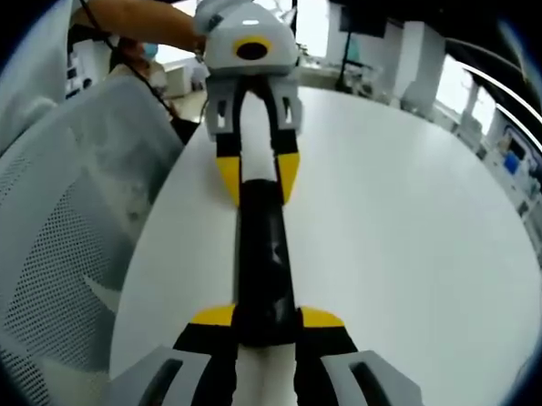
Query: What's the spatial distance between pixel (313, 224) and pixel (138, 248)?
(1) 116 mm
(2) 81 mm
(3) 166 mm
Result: (3) 166 mm
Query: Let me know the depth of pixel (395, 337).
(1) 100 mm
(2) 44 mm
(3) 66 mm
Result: (1) 100 mm
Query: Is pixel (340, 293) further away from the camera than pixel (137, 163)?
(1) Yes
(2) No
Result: (2) No
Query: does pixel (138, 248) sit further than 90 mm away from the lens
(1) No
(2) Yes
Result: (2) Yes
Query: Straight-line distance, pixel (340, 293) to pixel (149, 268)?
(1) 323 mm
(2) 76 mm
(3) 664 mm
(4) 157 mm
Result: (4) 157 mm
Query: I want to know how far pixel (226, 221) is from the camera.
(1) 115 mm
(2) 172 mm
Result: (2) 172 mm
